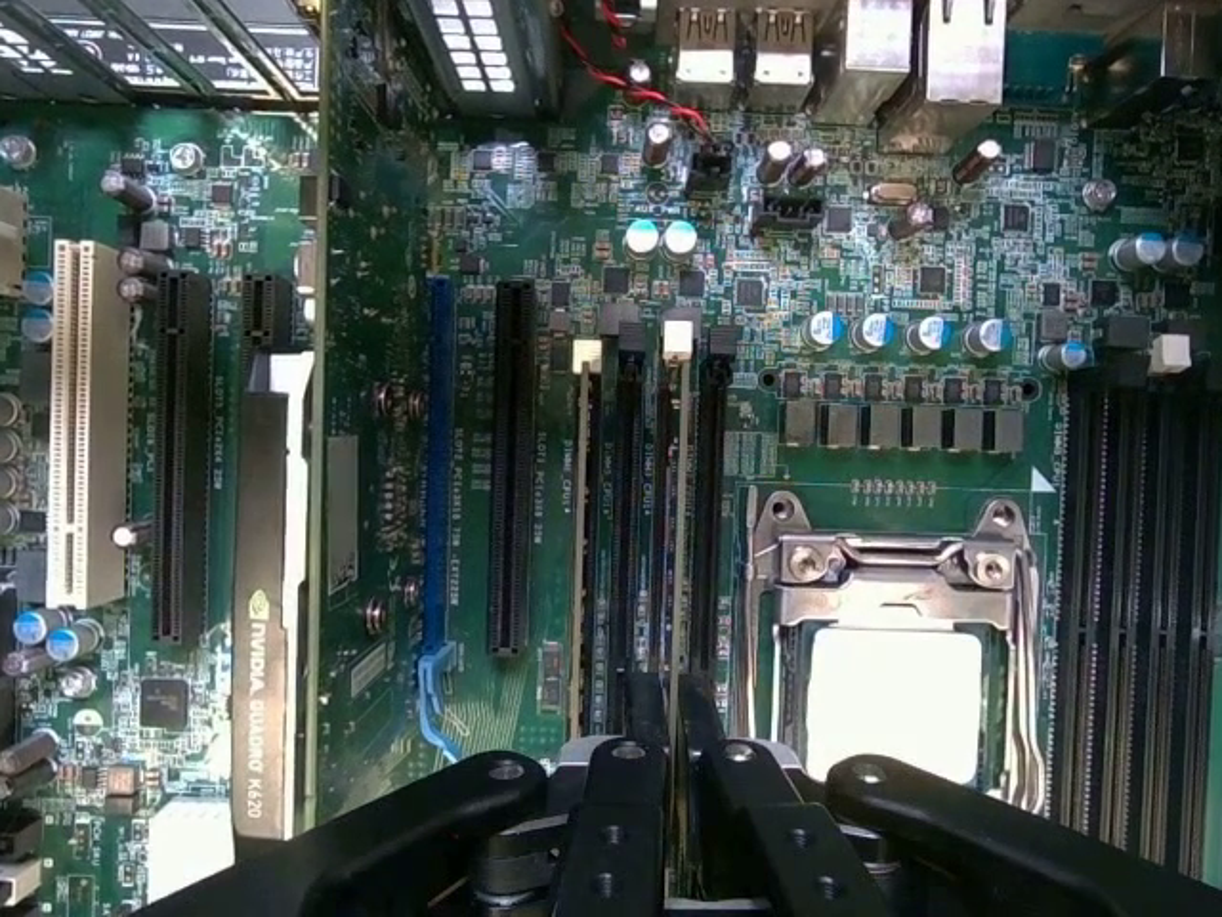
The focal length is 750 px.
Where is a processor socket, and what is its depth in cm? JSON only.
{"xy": [894, 698], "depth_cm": 18.3}
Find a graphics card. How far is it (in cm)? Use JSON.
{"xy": [272, 633], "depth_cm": 11.9}
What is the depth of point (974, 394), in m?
0.188
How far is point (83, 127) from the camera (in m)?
0.185
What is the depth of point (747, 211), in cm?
18.7
